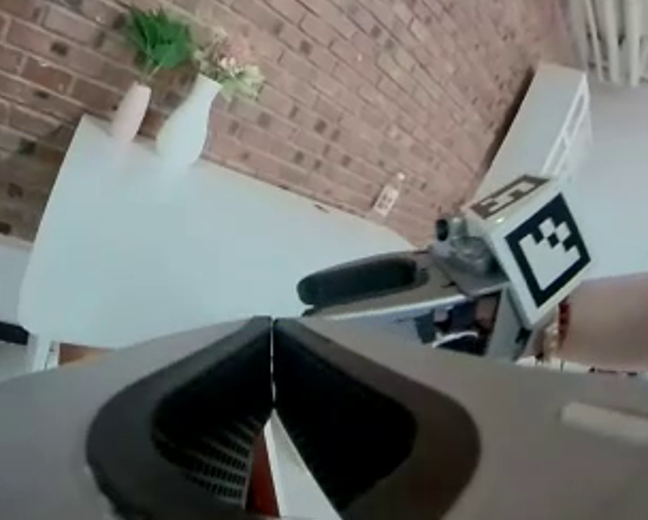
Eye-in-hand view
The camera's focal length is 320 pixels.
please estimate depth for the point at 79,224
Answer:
roughly 31.6cm
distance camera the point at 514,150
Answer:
roughly 157.9cm
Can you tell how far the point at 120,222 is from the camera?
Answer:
roughly 37.5cm
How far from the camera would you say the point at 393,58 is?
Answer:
roughly 95.6cm
